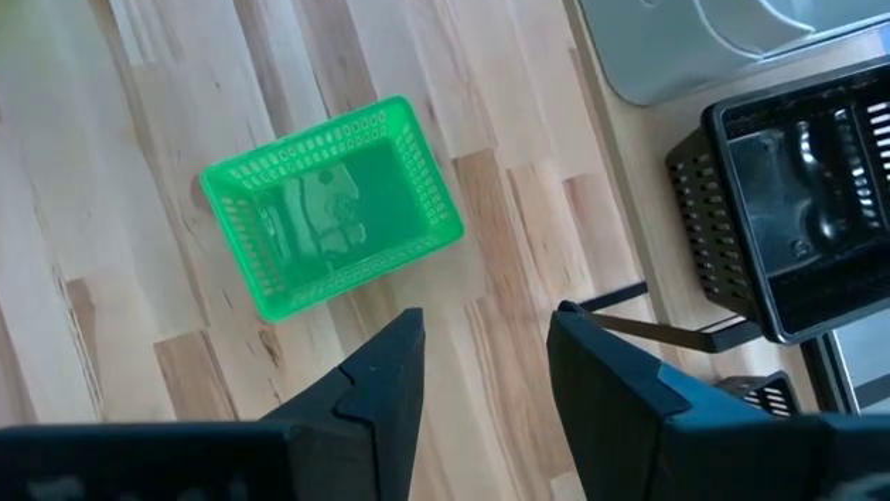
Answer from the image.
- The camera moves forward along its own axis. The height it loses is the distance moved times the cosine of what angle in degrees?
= 10
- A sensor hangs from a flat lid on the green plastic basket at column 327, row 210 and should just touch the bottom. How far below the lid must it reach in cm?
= 5.6
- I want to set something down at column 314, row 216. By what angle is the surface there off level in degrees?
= 0
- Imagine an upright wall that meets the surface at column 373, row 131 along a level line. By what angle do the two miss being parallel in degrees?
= 11
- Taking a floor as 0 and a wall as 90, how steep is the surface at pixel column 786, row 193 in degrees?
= 3
